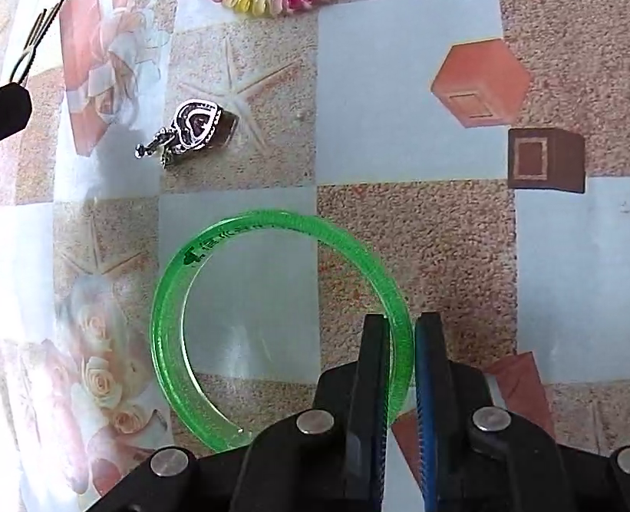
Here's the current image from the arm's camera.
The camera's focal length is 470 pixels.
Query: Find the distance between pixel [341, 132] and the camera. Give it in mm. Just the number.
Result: 150
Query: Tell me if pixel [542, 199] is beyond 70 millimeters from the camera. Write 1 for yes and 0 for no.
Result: 1
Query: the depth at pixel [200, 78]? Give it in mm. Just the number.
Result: 166
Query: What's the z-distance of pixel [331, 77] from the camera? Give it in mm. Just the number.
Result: 151
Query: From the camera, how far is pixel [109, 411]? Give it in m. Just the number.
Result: 0.183
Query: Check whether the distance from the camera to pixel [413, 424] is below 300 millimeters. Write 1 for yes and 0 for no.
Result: 1
